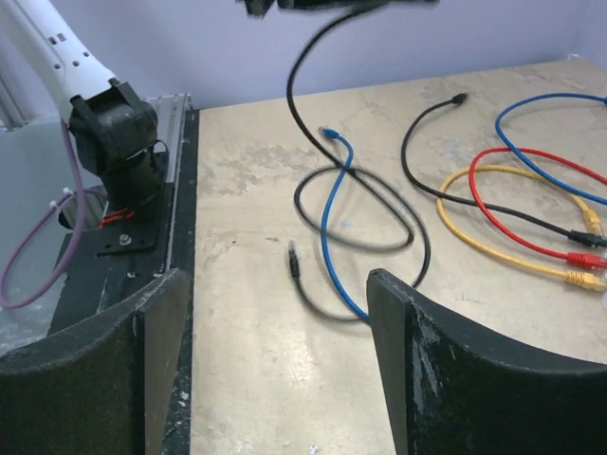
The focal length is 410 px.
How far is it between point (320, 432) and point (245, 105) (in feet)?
1.845

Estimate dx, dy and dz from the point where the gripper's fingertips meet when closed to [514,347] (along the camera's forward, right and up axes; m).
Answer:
(-0.061, 0.054, 0.003)

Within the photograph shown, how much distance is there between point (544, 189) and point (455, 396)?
52.5 centimetres

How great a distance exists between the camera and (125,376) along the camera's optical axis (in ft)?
0.288

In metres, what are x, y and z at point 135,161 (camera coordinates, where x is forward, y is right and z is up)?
(0.479, -0.200, 0.078)

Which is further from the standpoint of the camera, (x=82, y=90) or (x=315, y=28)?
(x=315, y=28)

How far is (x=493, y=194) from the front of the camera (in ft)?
1.700

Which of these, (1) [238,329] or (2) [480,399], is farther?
(1) [238,329]

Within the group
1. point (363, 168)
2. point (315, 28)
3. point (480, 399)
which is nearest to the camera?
point (480, 399)

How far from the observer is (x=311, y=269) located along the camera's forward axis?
0.447 m

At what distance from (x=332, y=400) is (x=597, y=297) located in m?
0.275

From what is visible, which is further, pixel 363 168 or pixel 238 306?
pixel 363 168

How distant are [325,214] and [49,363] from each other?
0.432 meters

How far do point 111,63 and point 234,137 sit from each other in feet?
0.866

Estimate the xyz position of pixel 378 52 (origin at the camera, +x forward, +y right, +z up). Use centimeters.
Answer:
(74.6, 13.4, 31.3)

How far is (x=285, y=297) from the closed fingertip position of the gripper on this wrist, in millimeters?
278

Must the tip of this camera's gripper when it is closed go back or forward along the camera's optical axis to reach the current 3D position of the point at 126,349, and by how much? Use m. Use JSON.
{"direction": "back", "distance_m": 0.058}

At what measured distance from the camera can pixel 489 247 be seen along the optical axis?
0.445 meters

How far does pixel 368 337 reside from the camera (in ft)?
1.261

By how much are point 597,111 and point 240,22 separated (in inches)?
22.54

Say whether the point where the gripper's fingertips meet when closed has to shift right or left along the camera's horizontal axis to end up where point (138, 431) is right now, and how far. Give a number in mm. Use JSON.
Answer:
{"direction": "left", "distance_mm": 30}

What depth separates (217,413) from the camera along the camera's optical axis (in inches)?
13.34

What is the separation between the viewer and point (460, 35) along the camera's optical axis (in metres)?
0.750

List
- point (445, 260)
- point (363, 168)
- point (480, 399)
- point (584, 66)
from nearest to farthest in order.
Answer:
point (480, 399)
point (445, 260)
point (363, 168)
point (584, 66)

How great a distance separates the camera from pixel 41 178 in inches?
23.10

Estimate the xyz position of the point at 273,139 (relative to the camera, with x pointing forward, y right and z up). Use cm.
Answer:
(63.9, -4.7, 13.6)

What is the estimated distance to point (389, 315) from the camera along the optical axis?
0.123 metres
